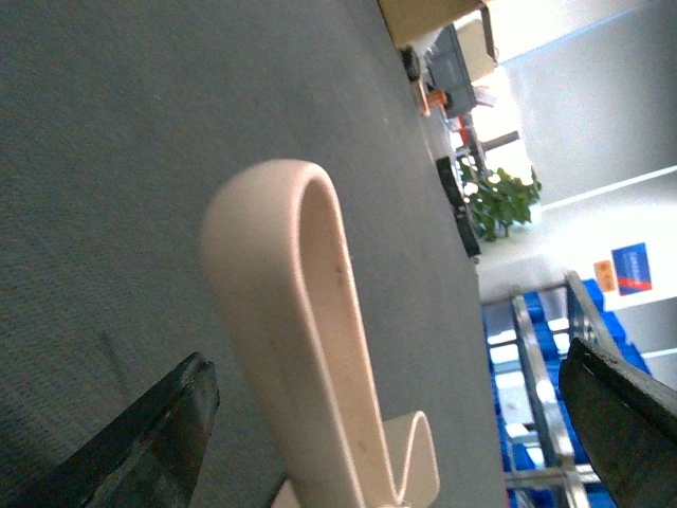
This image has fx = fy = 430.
The spot at (116, 253) appears at a camera distance of 14.6 cm.
Of the pair the spot at (241, 315) and the spot at (347, 316), the one farther out is the spot at (347, 316).
The handle at (308, 319) has a depth from the camera of 6.9 cm.
From where the picture was taken, the spot at (182, 112) is about 20.0 cm away.
The z-distance from the camera to the spot at (68, 310) is 12.4 cm.
From the lens, the spot at (451, 234) is about 115.0 cm away.
The depth of the spot at (81, 422) is 11.8 cm.
